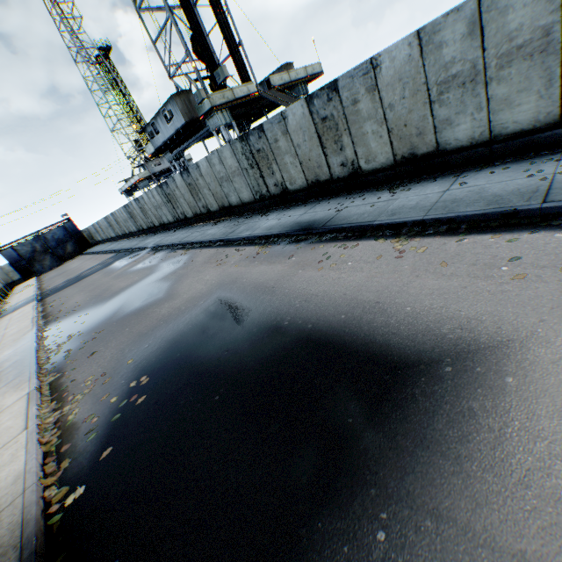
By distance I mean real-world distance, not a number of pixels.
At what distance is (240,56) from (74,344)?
25383mm

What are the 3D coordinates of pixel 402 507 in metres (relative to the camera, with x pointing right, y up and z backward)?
(0.96, -1.79, -2.22)

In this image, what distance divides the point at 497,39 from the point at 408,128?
2351 millimetres

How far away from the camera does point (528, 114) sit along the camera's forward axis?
6203 millimetres

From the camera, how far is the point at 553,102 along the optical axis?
5.86m

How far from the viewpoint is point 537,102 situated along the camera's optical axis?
6.00m

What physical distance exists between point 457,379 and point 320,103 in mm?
9223

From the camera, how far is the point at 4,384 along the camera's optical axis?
7.84m

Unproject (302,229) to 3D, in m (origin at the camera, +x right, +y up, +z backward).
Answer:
(0.67, 1.61, -8.80)

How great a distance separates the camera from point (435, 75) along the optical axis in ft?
22.5

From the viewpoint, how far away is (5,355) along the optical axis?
10539 mm

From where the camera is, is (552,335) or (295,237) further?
(295,237)

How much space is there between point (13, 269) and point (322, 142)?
56506 millimetres

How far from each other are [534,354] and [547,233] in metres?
2.58

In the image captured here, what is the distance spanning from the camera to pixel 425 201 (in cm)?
672

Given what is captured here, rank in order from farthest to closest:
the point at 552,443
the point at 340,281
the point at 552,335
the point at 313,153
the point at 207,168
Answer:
the point at 207,168
the point at 313,153
the point at 340,281
the point at 552,335
the point at 552,443

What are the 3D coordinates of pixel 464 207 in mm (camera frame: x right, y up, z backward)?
(3690, 1471, -5637)

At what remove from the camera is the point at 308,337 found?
4.48 m

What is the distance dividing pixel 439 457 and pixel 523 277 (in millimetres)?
2778

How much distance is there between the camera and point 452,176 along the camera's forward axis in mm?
7379

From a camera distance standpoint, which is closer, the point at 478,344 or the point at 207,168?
the point at 478,344

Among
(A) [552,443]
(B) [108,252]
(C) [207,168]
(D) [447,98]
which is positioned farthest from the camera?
(B) [108,252]

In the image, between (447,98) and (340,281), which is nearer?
(340,281)
